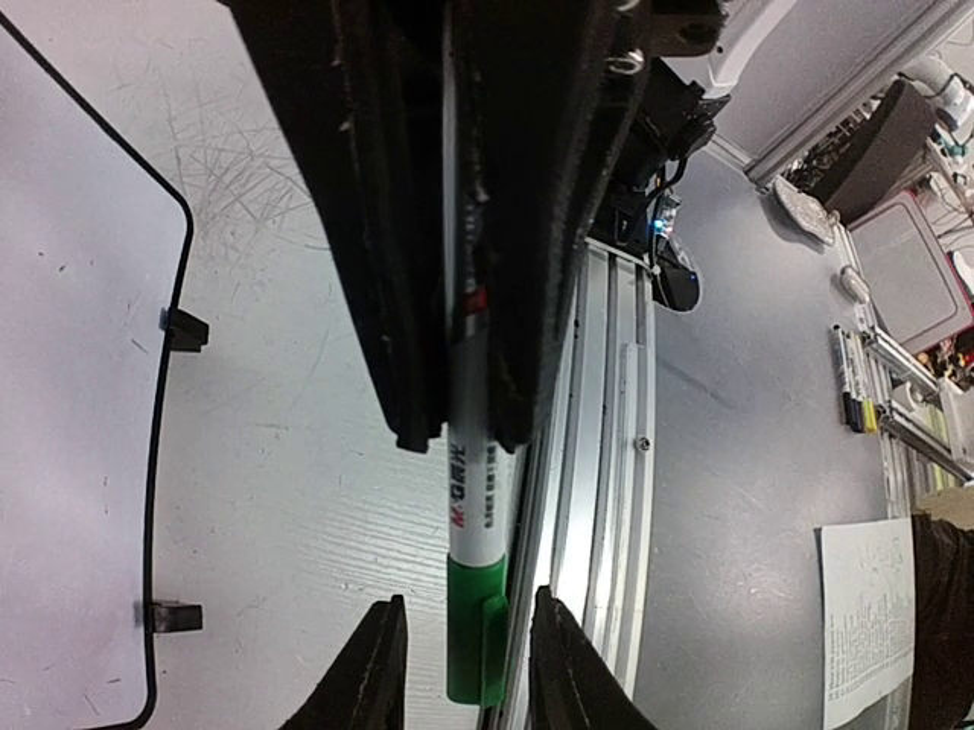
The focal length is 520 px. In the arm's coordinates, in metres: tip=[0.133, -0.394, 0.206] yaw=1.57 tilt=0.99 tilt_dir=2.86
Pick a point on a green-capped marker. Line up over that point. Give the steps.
Green-capped marker: at (474, 517)
Spot straight below the gripper: (475, 617)
Offset right in the picture ≈ -0.009 m
Offset up in the picture ≈ 0.017 m
Picture right, in the arm's axes = (cos(yaw), sin(yaw)) = (cos(1.57), sin(1.57)) = (0.001, 1.000)
Picture up, in the arm's axes = (-sin(yaw), cos(yaw)) = (-1.000, 0.001)
Move = offset right · picture right + offset up · picture up = -0.009 · (0.001, 1.000) + 0.017 · (-1.000, 0.001) = (-0.017, -0.009) m
Target = tip + move = (0.133, -0.394) + (-0.017, -0.009) = (0.116, -0.403) m
Distance to move = √((-0.017)² + (-0.009)²) = 0.019 m
Lined up before moving (within 0.02 m)? 0.019 < 0.02, so yes
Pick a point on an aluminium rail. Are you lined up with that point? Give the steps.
Aluminium rail: at (609, 457)
Spot straight below the gripper: (475, 617)
Offset right in the picture ≈ 0.180 m
Offset up in the picture ≈ 0.105 m
Picture right, in the arm's axes = (cos(yaw), sin(yaw)) = (cos(1.57), sin(1.57)) = (0.001, 1.000)
Picture up, in the arm's axes = (-sin(yaw), cos(yaw)) = (-1.000, 0.001)
Move = offset right · picture right + offset up · picture up = 0.180 · (0.001, 1.000) + 0.105 · (-1.000, 0.001) = (-0.105, 0.180) m
Target = tip + move = (0.133, -0.394) + (-0.105, 0.180) = (0.028, -0.214) m
Distance to move = √((-0.105)² + 0.180²) = 0.208 m
Lined up (within 0.02 m)? 0.208 ≥ 0.02, so no
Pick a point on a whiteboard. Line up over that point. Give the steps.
Whiteboard: at (76, 380)
Spot straight below the gripper: (475, 617)
Offset right in the picture ≈ -0.142 m
Offset up in the picture ≈ 0.079 m
Picture right, in the arm's axes = (cos(yaw), sin(yaw)) = (cos(1.57), sin(1.57)) = (0.001, 1.000)
Picture up, in the arm's axes = (-sin(yaw), cos(yaw)) = (-1.000, 0.001)
Move = offset right · picture right + offset up · picture up = -0.142 · (0.001, 1.000) + 0.079 · (-1.000, 0.001) = (-0.079, -0.142) m
Target = tip + move = (0.133, -0.394) + (-0.079, -0.142) = (0.054, -0.536) m
Distance to move = √((-0.079)² + (-0.142)²) = 0.162 m
Lined up before moving (within 0.02 m)? 0.162 ≥ 0.02, so no
